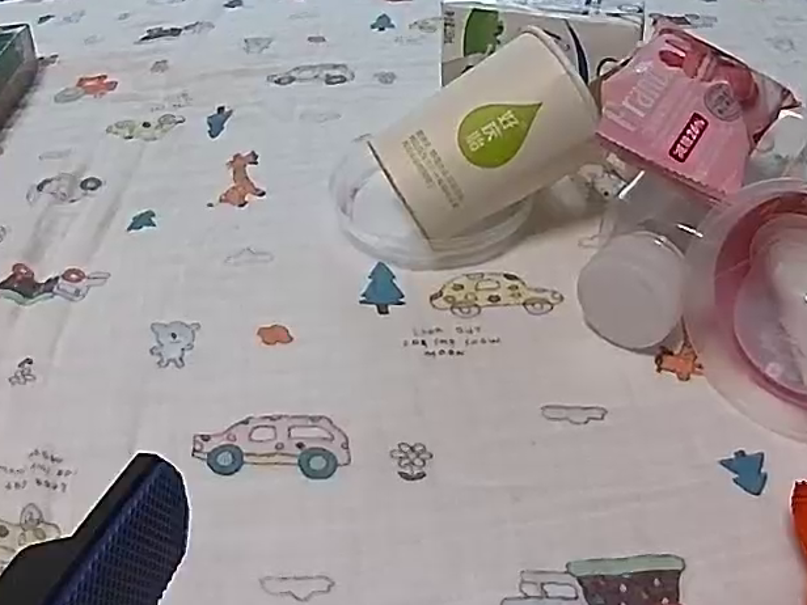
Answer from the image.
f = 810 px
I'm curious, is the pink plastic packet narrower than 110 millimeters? Yes.
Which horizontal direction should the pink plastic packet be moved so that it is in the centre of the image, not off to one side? left
